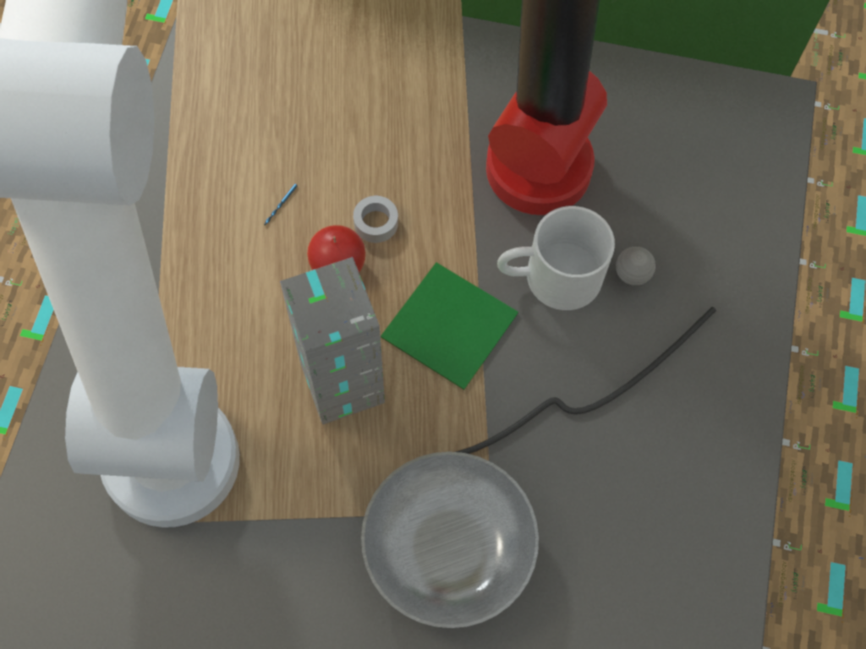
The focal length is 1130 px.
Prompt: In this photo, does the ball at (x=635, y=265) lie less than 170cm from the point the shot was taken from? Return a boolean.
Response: True

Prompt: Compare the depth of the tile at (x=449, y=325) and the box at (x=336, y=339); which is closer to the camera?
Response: The box

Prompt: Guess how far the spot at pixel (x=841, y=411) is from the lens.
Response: About 211cm

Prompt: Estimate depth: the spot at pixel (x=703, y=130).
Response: About 134cm

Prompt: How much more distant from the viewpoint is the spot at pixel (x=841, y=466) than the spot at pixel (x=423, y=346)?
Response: About 85cm

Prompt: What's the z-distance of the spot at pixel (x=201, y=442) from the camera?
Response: About 102cm

